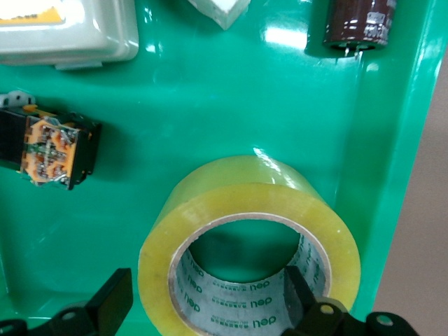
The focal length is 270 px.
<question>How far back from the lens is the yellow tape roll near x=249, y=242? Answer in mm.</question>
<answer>About 175 mm</answer>
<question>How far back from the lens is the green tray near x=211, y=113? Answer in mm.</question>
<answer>About 149 mm</answer>
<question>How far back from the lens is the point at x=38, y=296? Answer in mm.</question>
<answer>About 182 mm</answer>
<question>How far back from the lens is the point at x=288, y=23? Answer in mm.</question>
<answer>About 138 mm</answer>
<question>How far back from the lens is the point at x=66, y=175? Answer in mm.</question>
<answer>About 127 mm</answer>
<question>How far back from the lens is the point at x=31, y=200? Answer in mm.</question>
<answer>About 161 mm</answer>
